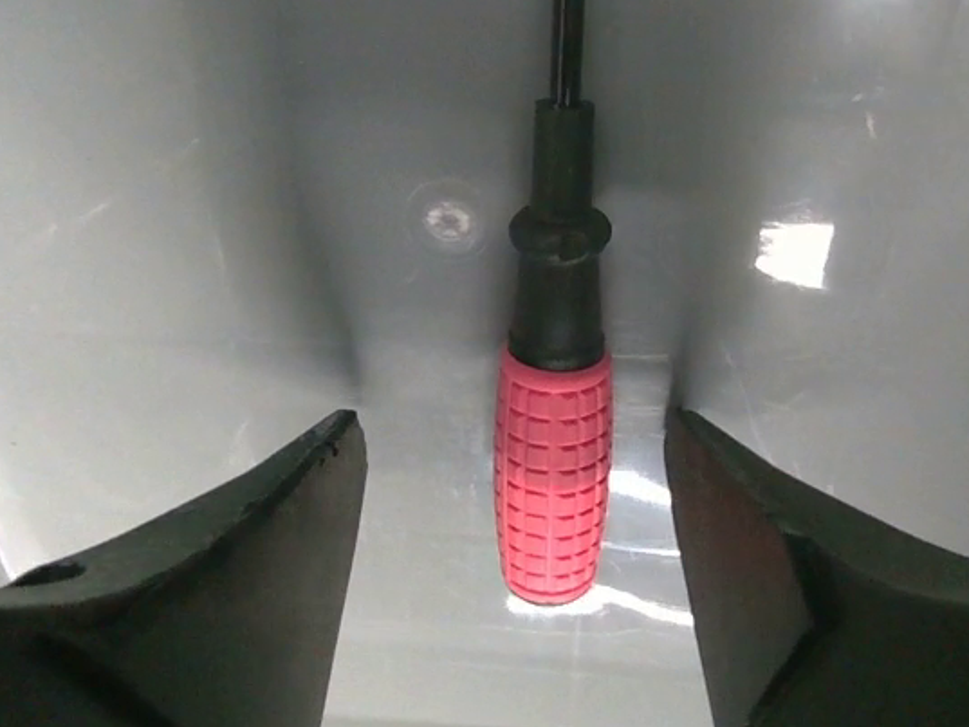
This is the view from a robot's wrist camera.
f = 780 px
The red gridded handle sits 137 mm from the camera.
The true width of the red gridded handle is 21 mm.
